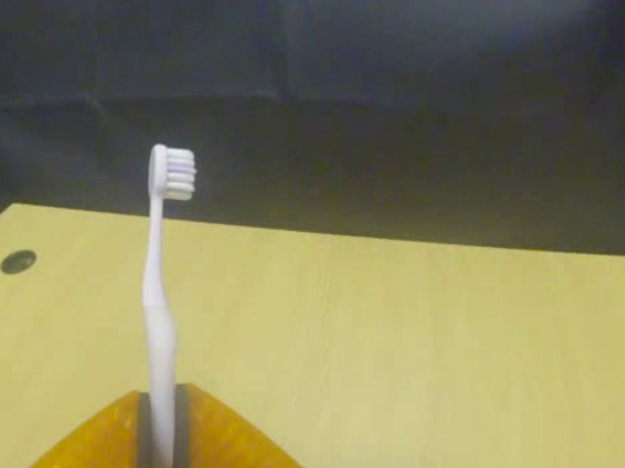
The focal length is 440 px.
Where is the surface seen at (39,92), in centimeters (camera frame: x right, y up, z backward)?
(-43.0, 27.2, -55.4)

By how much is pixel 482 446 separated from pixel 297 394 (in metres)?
0.188

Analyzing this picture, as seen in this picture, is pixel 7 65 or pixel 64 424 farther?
pixel 7 65

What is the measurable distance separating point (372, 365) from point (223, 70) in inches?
16.78

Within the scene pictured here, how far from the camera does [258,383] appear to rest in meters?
0.376

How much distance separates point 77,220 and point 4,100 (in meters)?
0.297

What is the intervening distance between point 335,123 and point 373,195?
0.115 meters

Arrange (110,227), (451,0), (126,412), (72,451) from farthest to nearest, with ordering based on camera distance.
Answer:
(110,227)
(451,0)
(126,412)
(72,451)

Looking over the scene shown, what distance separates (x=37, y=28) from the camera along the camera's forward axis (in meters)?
0.489

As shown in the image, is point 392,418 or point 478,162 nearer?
point 392,418

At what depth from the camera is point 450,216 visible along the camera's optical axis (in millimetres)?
539

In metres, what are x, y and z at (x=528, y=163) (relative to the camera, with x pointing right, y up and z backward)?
(0.273, 0.089, -0.471)

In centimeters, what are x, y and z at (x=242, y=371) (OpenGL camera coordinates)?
(-6.0, -15.0, -38.5)

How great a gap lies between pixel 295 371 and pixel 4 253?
491 mm

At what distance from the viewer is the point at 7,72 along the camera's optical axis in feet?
1.773

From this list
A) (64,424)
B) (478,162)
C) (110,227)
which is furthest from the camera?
(110,227)

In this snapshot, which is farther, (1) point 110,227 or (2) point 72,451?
(1) point 110,227

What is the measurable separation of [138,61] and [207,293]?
1.211 ft

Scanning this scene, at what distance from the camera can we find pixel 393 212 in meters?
0.556

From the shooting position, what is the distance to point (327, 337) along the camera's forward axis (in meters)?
0.431

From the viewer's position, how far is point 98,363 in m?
0.387

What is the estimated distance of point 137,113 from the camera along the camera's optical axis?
1.826ft

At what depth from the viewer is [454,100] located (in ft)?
1.491
